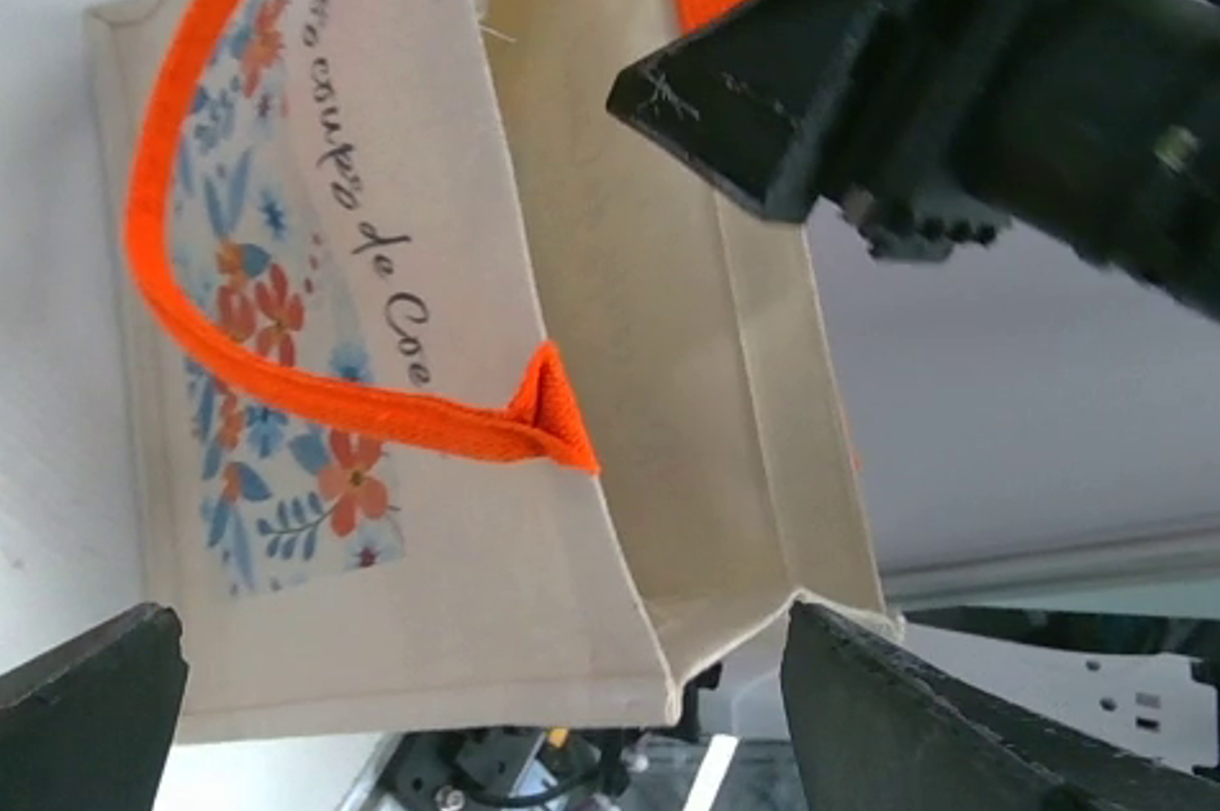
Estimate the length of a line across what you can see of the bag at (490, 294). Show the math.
True size: about 28.7 cm
Endpoints: (128, 334), (808, 260)
Size in pixels = sqrt((808 - 128)^2 + (334 - 260)^2) = 684 px
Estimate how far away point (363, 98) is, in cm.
30.5
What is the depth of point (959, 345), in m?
0.633
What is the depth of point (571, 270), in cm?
41.4
